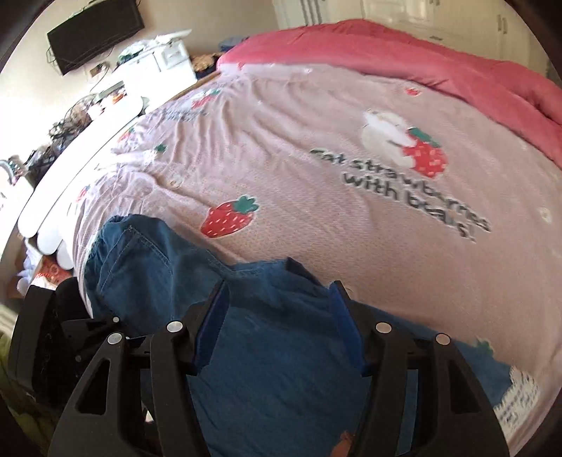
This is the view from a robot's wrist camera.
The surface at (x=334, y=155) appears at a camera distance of 27.2cm.
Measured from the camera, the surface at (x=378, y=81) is 38.5cm away.
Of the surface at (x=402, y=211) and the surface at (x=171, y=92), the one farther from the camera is the surface at (x=171, y=92).
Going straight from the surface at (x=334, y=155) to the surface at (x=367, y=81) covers 31.5cm.
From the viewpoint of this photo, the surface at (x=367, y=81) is 39.1cm away.
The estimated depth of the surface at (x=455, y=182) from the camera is 20.6cm.
